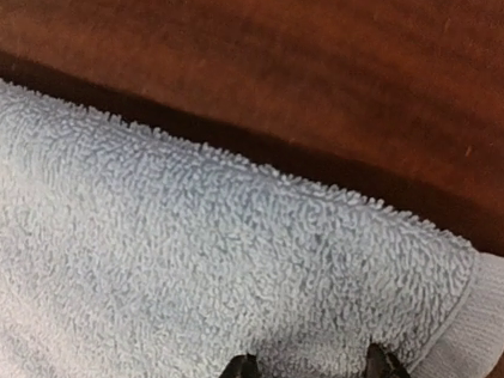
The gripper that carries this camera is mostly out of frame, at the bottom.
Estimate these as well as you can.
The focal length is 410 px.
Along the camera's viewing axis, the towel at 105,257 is nine centimetres out.
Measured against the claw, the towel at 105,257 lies left.
